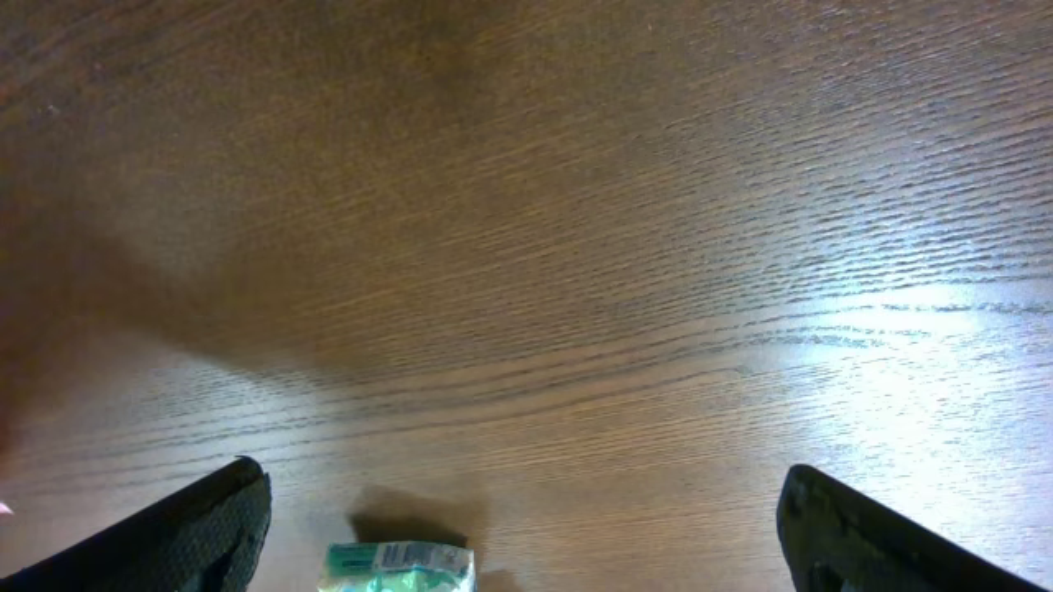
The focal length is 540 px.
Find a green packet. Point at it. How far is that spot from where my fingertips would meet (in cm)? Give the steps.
Where the fingertips would meet: pixel (520, 490), depth ≈ 9.5 cm
Green packet: pixel (412, 566), depth ≈ 25.1 cm
Forward = object depth − fingertip depth = 25.1 − 9.5 = 15.6 cm
Right of the fingertips ≈ -5.2 cm
Down from the fingertips ≈ 9.4 cm
Distance = √(forward² + right² + down²) = √(15.6² + (-5.2)² + 9.4²) = 18.9 cm
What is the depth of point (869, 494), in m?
0.218
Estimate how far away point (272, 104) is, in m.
0.175
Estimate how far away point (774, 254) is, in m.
0.176
